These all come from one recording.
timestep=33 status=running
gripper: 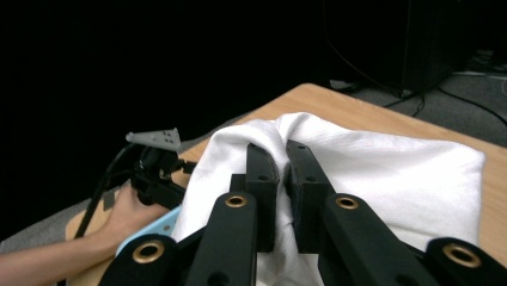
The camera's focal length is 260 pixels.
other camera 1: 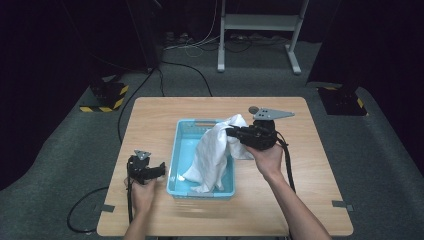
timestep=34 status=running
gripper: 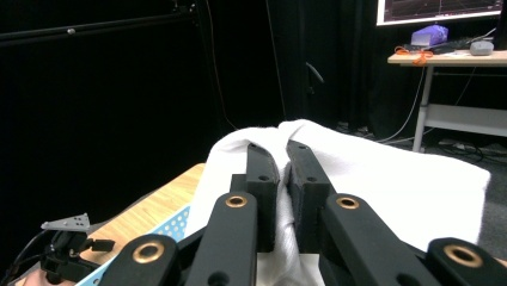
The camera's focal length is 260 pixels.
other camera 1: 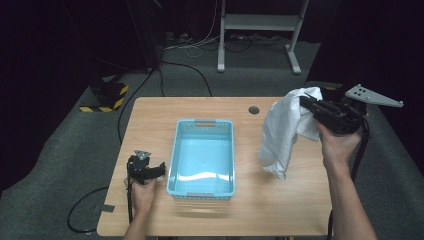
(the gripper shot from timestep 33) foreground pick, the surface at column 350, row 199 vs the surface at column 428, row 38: the surface at column 350, row 199
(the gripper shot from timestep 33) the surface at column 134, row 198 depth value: 376 millimetres
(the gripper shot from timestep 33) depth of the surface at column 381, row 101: 1537 millimetres
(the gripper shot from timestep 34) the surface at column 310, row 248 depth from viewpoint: 84 millimetres
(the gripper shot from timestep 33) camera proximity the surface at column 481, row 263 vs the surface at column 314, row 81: the surface at column 481, row 263
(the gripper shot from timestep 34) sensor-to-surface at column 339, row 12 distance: 1799 millimetres
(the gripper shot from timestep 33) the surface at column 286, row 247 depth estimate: 84 millimetres
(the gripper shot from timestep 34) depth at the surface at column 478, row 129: 1460 millimetres
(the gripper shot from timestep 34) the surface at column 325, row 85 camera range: 1829 millimetres
